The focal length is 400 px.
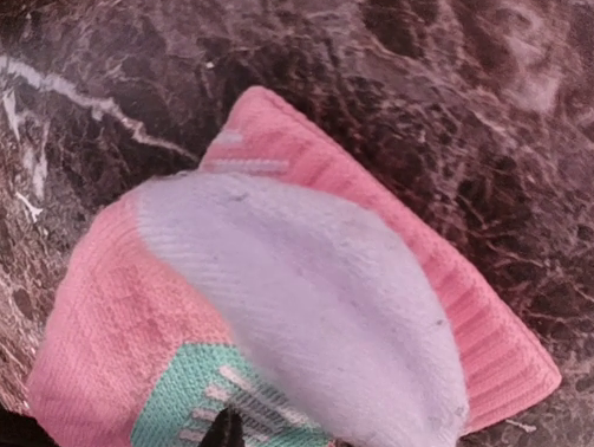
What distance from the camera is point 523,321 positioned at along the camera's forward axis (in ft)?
0.24

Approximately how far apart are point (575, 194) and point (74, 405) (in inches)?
5.05

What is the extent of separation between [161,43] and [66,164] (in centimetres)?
5.2

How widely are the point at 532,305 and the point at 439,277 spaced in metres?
0.02

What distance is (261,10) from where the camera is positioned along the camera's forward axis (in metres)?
0.08

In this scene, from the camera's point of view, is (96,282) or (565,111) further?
(96,282)

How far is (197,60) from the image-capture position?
8.4cm

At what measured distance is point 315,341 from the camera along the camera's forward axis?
0.07 meters

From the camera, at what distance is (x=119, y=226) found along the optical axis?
0.07 m

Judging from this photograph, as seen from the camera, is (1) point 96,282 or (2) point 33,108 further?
(2) point 33,108

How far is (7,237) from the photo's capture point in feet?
0.45

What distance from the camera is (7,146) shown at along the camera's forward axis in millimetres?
123

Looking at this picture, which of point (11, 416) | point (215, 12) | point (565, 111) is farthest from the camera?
point (11, 416)

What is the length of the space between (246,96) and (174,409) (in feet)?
0.25

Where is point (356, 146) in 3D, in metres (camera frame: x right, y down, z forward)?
(0.011, -0.015, 0.077)

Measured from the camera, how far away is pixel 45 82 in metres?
0.11

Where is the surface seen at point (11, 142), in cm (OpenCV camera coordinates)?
(-10.4, -3.1, 12.1)

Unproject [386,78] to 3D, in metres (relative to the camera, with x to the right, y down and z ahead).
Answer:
(0.017, -0.027, 0.071)

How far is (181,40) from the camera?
85 mm

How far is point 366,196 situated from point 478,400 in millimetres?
49

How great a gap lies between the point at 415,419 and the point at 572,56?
72mm

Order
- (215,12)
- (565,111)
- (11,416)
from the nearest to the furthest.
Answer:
(565,111)
(215,12)
(11,416)

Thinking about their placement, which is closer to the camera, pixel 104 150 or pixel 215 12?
pixel 215 12
